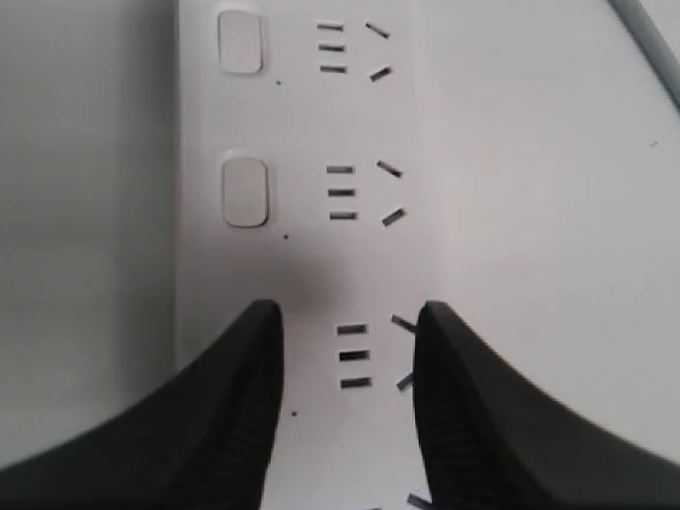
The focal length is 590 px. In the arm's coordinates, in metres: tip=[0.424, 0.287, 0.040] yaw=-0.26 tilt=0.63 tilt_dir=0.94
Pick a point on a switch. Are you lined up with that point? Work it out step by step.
Switch: pixel (240, 33)
Spot straight below the gripper: (316, 369)
Gap right in the picture ~ -0.023 m
Gap up in the picture ~ 0.087 m
Picture right, in the arm's axes = (cos(yaw), sin(yaw)) = (cos(-0.26), sin(-0.26)) = (0.966, -0.257)
Picture up, in the arm's axes = (-sin(yaw), cos(yaw)) = (0.257, 0.966)
Move = gap right * picture right + gap up * picture up = -0.023 * (0.966, -0.257) + 0.087 * (0.257, 0.966) = (0.000, 0.090) m
Target = tip + move = (0.424, 0.287) + (0.000, 0.090) = (0.424, 0.377) m
Length of the move = sqrt(0.000**2 + 0.090**2) = 0.090 m
Lined up (within 0.02 m)? 0.090 >= 0.02, so no
